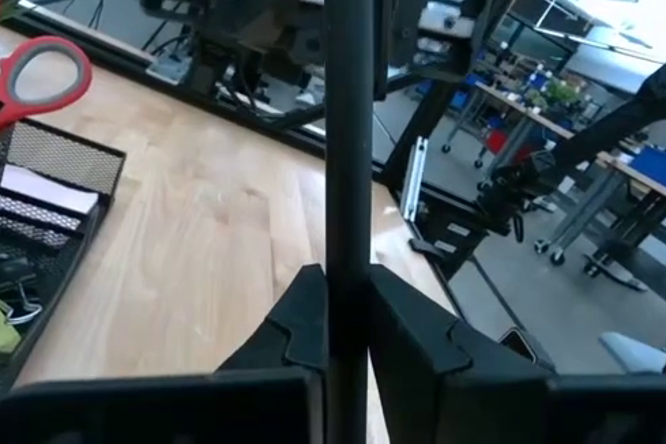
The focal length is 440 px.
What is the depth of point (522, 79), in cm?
471.6
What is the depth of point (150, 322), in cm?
29.7
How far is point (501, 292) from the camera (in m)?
2.766
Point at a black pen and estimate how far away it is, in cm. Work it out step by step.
Location: (346, 116)
Edge pixels: (325, 199), (371, 198)
Apparent span = sqrt((371 - 325)**2 + (199 - 198)**2) = 46 px
Physical span ~ 1.0 cm
Depth = focal length * physical span / apparent span = 440 * 1.0 / 46 = 9.6 cm
